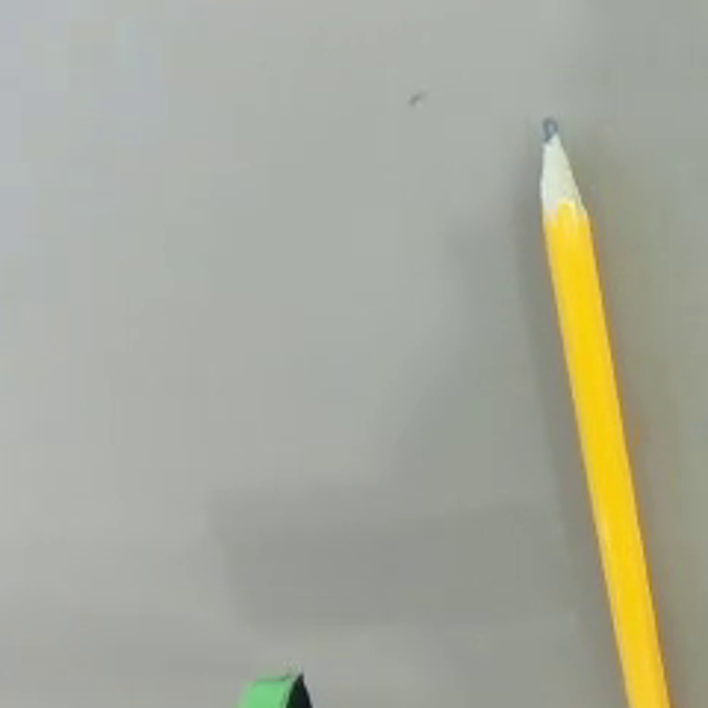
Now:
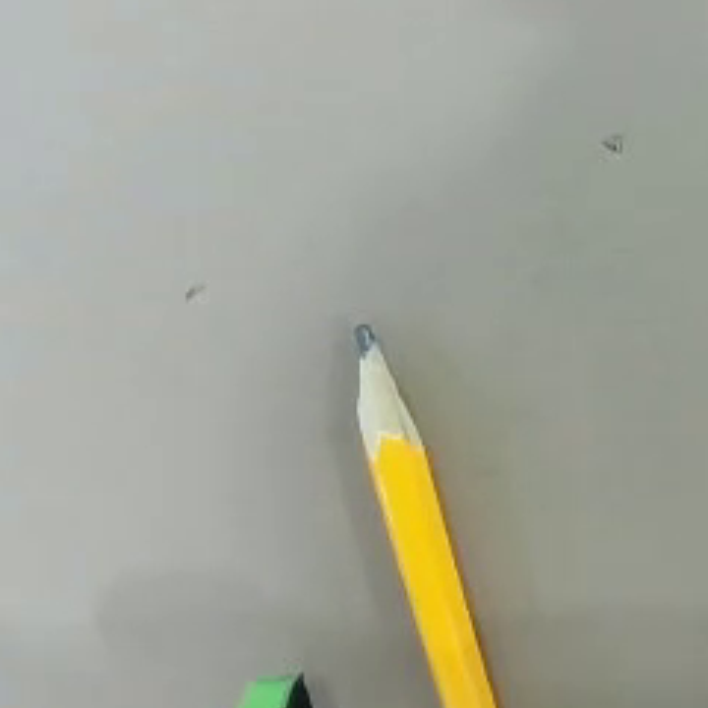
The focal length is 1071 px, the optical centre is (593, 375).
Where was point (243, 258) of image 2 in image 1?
[458, 74]
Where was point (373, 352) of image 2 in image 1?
[554, 140]
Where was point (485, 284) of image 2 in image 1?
[643, 97]
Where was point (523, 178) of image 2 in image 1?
[674, 19]
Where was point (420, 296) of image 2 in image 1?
[594, 105]
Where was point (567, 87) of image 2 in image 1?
out of view
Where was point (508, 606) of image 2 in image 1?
[645, 366]
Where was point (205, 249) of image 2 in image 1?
[428, 67]
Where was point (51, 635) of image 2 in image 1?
[240, 411]
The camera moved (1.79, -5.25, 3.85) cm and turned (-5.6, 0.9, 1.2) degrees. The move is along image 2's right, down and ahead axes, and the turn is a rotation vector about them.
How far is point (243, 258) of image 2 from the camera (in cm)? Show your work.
In image 1: (458, 74)
Lens distortion: too large to triangulate
Estimated depth ≈ 13.2 cm
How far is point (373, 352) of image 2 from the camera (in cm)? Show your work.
In image 1: (554, 140)
Lens distortion: small
Without the rotation = (554, 140) rotated by (5.6, -0.9, -1.2) degrees = (530, 28)
Shift in y = 28 - 352 = -324 px
Pixels from centre = 28 - 375 = -347 px
Depth = (focal length × move down - pixels from centre × move ahead) / shift = (1071 × (-5.25) - (-347) × 3.85) / (-324) = (-5622.75 - (-1335.95)) / (-324) = -4286.8 / (-324) = 13.2 cm
